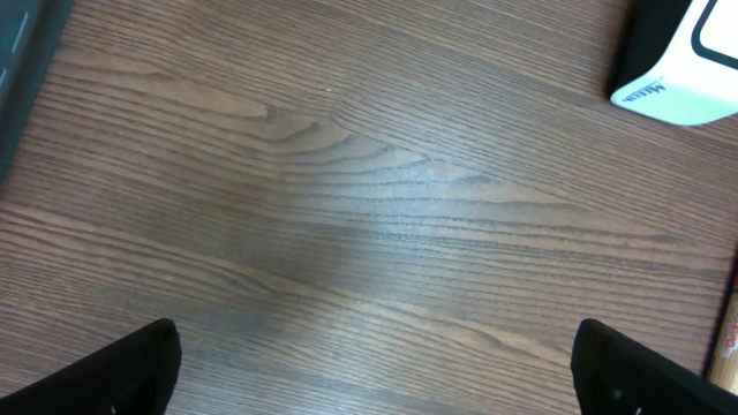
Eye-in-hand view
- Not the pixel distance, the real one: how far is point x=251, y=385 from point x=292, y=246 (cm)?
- 11.4 cm.
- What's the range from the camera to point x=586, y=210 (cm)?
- 32.6 cm.
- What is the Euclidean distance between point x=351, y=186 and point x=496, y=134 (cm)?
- 13.0 cm.
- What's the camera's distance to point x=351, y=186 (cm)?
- 29.9 cm.
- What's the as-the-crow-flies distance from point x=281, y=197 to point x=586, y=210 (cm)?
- 26.0 cm.
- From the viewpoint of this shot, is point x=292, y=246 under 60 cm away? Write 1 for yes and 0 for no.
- 1
